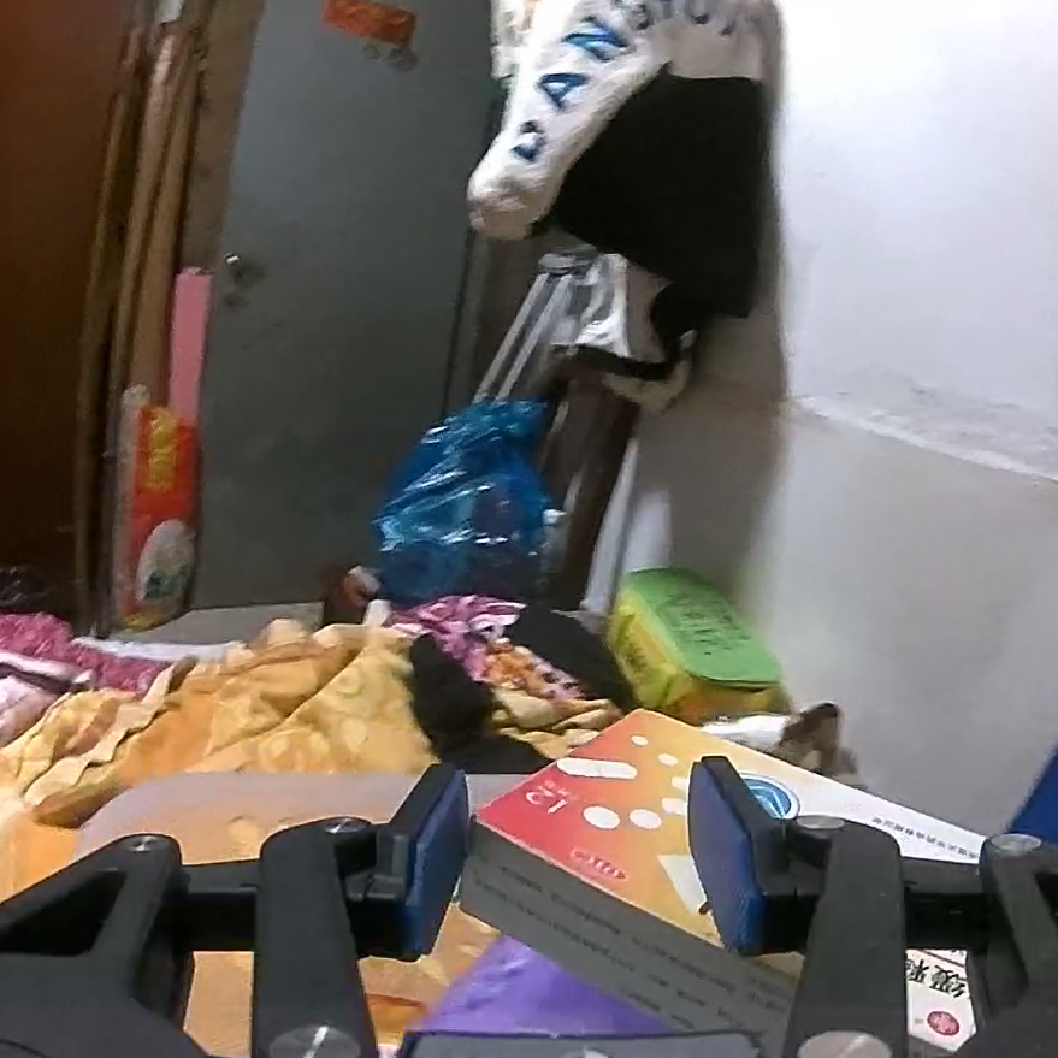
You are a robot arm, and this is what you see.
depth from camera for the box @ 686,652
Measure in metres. 1.216 m.
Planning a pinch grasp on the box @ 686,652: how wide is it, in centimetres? 19.1 cm.
